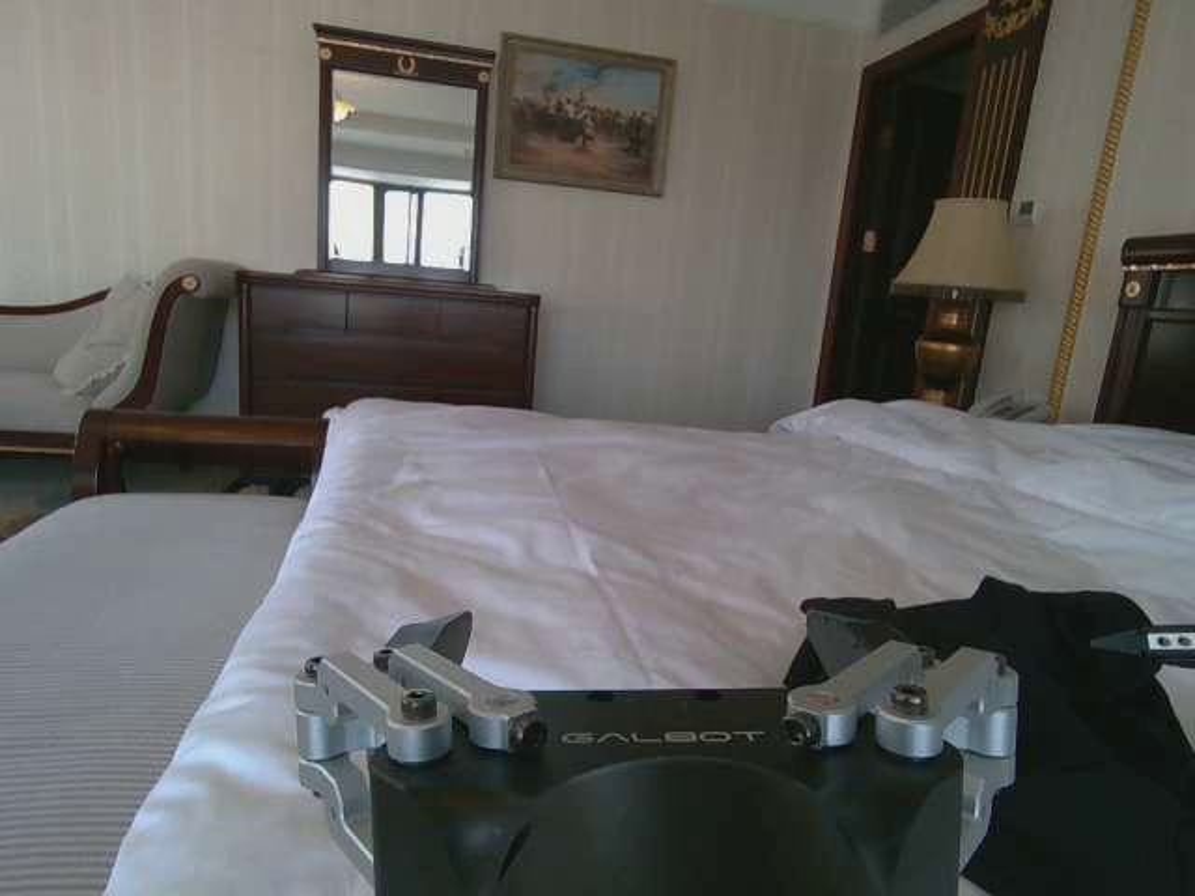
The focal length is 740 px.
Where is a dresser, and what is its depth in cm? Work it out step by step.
Location: (329, 340)
Opposite edges: (241, 342), (535, 350)
Apparent size = √((535 - 241)² + (350 - 342)²) = 294 px
True size ≈ 111.2 cm
Depth = focal length · true size / apparent size = 740 · 111.2 / 294 = 279.9 cm
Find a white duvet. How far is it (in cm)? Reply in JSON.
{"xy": [620, 555], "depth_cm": 76.2}
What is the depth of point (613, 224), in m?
3.434
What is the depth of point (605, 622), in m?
0.589
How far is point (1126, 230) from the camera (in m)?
2.132
